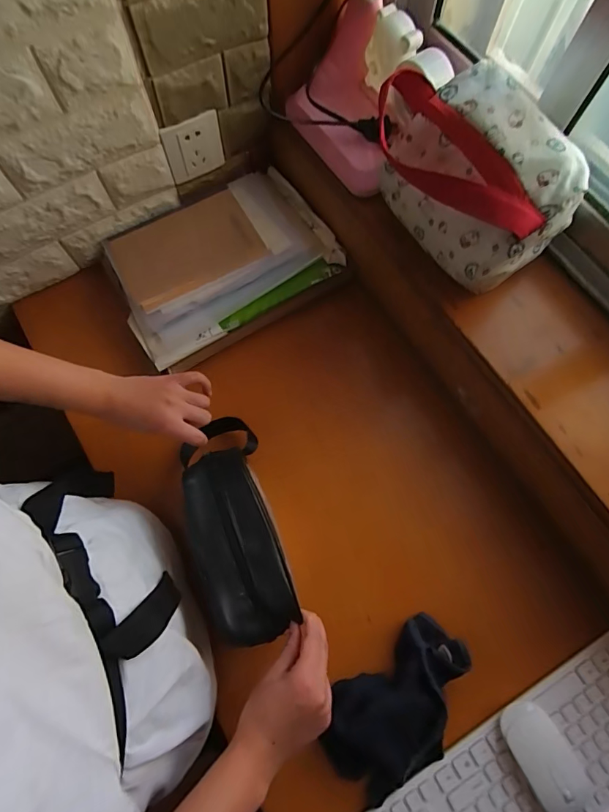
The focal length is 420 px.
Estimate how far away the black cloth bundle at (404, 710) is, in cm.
49.3
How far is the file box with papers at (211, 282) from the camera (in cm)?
65.9
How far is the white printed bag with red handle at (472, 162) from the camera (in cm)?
48.2
